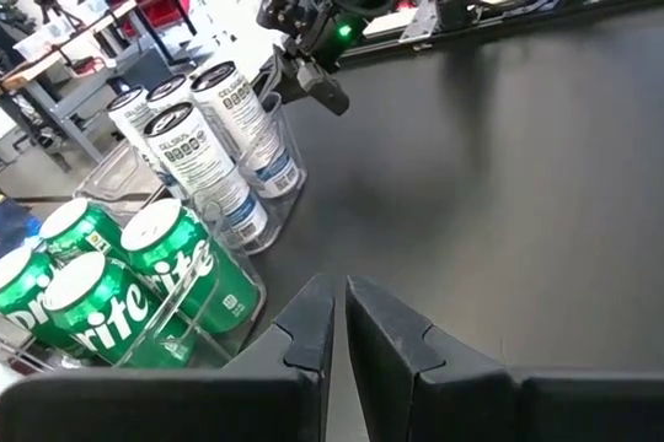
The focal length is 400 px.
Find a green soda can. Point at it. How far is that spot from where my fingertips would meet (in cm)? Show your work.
Where the fingertips would meet: at (338, 294), depth ~ 11.0 cm
Green soda can: at (102, 305), depth ~ 30.0 cm
Forward = object depth - fingertip depth = 30.0 - 11.0 = 19.0 cm
Right of the fingertips ~ -16.1 cm
Down from the fingertips ~ 4.2 cm
Total distance = sqrt(forward**2 + right**2 + down**2) = sqrt(19.0**2 + (-16.1)**2 + 4.2**2) = 25.3 cm
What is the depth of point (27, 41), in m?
2.85
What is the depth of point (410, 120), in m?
0.50
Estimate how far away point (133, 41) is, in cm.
351.2
